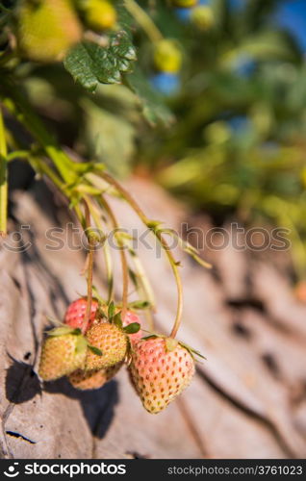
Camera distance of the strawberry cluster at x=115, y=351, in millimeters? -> 304 millimeters
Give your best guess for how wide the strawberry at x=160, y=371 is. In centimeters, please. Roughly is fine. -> 3 centimeters
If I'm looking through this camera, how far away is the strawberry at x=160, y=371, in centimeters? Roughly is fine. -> 31 centimeters
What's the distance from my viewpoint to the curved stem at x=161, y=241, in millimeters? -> 329 millimeters
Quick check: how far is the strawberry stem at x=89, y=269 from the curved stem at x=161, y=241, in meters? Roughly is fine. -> 0.04 meters
